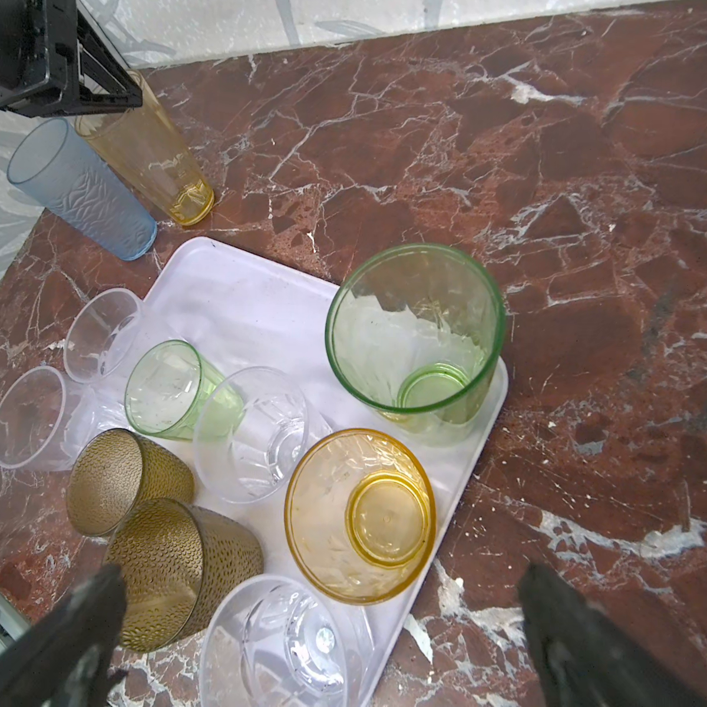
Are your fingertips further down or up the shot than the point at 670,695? up
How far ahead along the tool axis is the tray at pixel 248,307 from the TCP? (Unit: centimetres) 32.8
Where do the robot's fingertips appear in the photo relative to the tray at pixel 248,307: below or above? below
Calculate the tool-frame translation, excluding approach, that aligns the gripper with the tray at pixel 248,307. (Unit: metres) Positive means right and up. [-0.077, -0.055]
